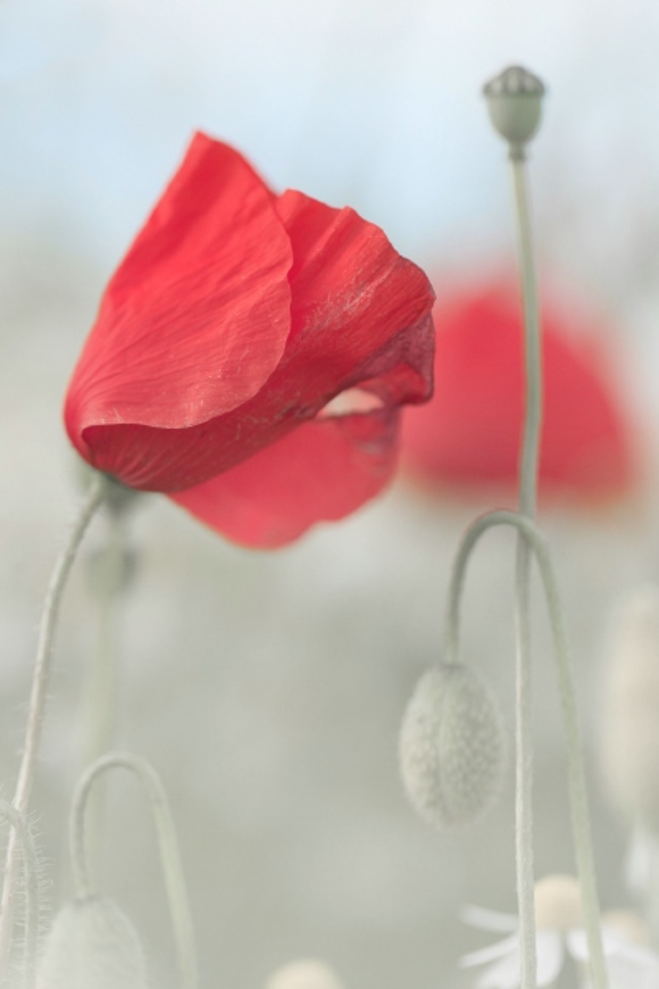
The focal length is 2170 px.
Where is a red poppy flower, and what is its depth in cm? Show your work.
Location: (252, 355)
Edge pixels: (219, 529), (279, 196)
Size in the image = √((279 - 219)² + (529 - 196)²) = 338 px
Physical size ≈ 4.3 cm
Distance = focal length × physical size / size in the image = 2170 × 4.3 / 338 = 27.6 cm
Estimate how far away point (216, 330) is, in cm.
27.1
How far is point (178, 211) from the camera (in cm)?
28.1
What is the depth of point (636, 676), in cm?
31.7
